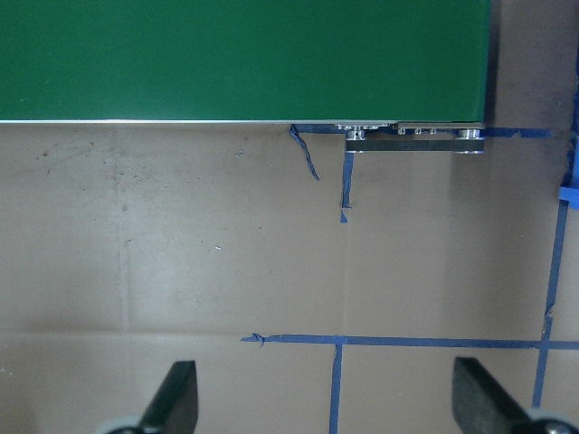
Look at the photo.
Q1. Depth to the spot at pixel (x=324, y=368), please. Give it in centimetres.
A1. Maybe 49.6 cm.

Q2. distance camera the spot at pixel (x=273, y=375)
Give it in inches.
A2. 19.6 in.

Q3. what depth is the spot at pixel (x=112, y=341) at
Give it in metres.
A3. It's roughly 0.494 m from the lens.

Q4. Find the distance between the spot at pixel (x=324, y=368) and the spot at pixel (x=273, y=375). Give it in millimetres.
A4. 61 mm

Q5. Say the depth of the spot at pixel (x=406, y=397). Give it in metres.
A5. About 0.500 m from the camera.

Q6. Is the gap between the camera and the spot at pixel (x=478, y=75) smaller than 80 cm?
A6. Yes.

